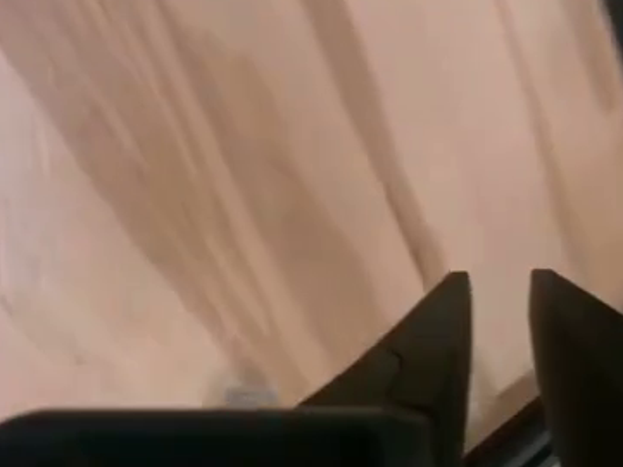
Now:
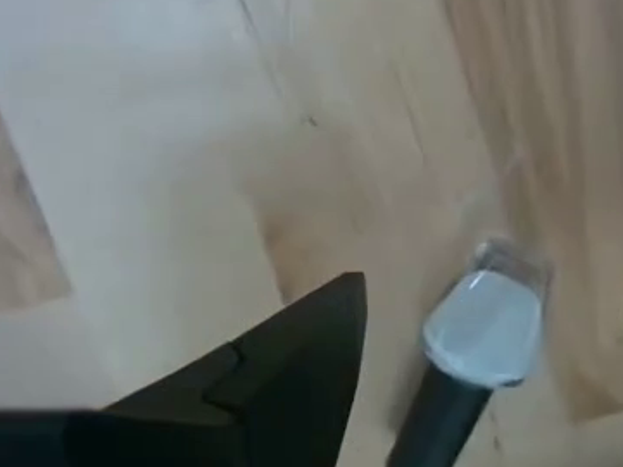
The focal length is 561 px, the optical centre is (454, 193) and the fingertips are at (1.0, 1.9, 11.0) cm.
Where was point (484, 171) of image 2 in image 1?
[213, 349]
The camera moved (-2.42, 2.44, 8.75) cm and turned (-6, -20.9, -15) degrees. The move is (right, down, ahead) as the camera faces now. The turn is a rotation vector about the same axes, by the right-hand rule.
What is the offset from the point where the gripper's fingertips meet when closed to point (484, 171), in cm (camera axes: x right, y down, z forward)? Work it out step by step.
Same point in image 1: (213, 349)
Lens distortion: small
With the camera's turn undone = (213, 349) rotated by (6, 20.9, 15) degrees = (410, 242)
Parallax in x = 410 - 484 = -74 px
Pixels from centre = 410 - 454 = -44 px
Depth = (focal length * move right - pixels from centre * move ahead) / parallax = (561 * (-2.42) - (-44) * 8.75) / (-74) = (-1357.62 - (-385)) / (-74) = -972.62 / (-74) = 13.1 cm
Right of the camera = (x - centre x) * depth / focal length = (484 - 454) * 13.1 / 561 = 0.7 cm
Down from the camera = (y - centre y) * depth / focal length = (171 - 193) * 13.1 / 561 = -0.5 cm
Offset = (right, down, depth) - fingertips = (0.7, -0.5, 13.1) - (1.0, 1.9, 11.0) = (-0.3, -2.4, 2.1) cm
Would the fingertips close on that exact spot? no
